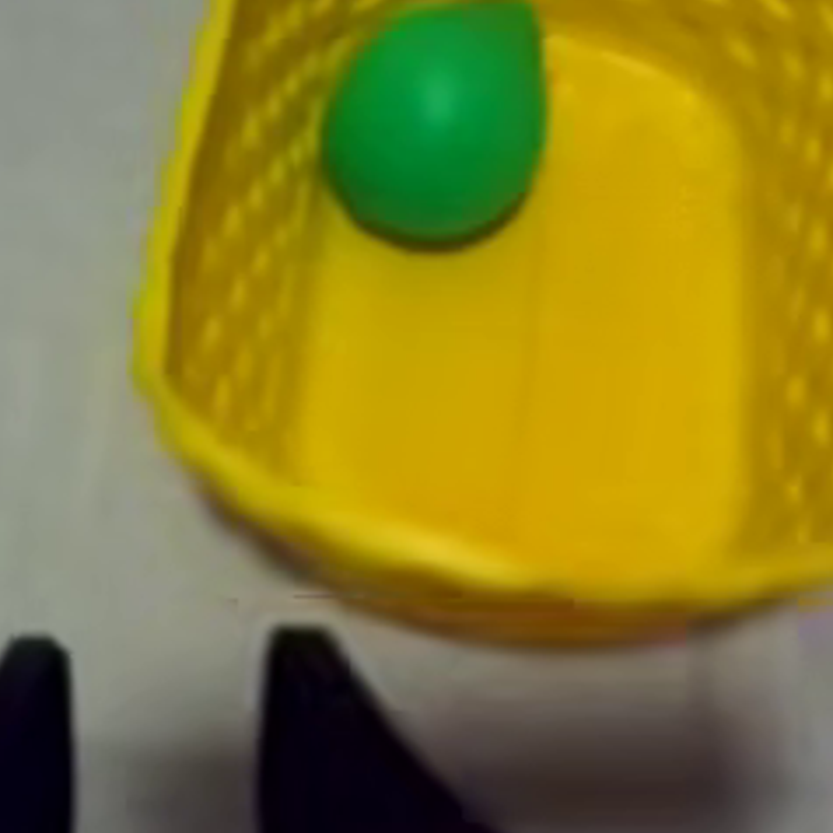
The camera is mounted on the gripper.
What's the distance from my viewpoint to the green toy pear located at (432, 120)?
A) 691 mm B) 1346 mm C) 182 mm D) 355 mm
D) 355 mm
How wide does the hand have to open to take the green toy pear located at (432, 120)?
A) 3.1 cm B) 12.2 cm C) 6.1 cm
C) 6.1 cm
